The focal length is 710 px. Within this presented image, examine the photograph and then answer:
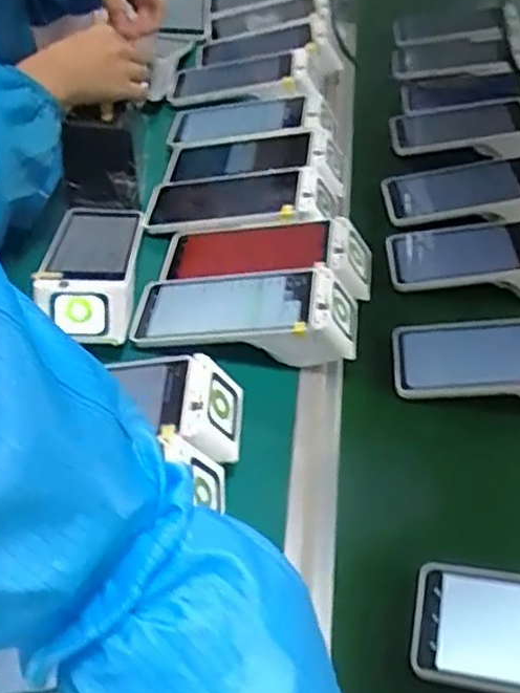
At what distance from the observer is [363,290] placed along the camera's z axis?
67.3cm

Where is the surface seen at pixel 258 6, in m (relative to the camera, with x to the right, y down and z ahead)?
(-0.002, -0.534, 1.113)

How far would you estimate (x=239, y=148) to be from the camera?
32.05 inches

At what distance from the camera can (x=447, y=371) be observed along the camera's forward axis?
63.2cm

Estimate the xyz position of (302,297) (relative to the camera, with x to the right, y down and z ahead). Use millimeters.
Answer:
(38, -45, 640)

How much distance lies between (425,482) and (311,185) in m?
0.327

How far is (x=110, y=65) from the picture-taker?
2.356 feet

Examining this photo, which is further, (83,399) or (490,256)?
(490,256)

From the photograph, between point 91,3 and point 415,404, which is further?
point 91,3

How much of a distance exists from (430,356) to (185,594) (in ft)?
1.403

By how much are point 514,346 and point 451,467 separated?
140mm

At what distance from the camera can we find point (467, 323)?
67.3 cm

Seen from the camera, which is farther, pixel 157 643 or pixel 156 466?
pixel 156 466

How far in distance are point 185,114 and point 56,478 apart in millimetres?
704

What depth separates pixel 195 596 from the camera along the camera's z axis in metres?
0.277

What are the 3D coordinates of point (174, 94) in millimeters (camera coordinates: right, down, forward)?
(-108, -319, 901)

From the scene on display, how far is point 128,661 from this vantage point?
266 millimetres

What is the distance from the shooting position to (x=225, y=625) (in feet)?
0.903

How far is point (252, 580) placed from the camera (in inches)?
11.18

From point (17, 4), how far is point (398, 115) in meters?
0.479

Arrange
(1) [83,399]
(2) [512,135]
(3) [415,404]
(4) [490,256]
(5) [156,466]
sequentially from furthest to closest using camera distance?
(2) [512,135] > (4) [490,256] > (3) [415,404] > (5) [156,466] > (1) [83,399]

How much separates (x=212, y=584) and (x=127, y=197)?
548mm

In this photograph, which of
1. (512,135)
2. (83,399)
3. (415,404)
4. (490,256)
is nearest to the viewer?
(83,399)
